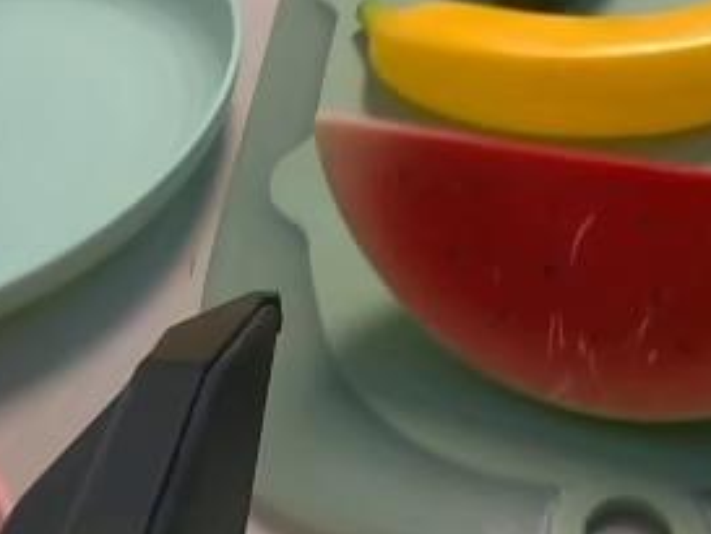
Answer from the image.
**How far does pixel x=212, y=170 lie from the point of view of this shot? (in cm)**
Approx. 30.5 centimeters

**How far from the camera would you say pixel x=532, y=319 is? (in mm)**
Approx. 210 millimeters

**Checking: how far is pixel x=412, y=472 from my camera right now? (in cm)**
Approx. 22.6 centimeters

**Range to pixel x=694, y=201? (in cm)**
Approx. 18.4 centimeters

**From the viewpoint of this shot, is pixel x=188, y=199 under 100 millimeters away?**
Nope

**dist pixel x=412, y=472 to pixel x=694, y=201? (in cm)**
Approx. 8.7 centimeters

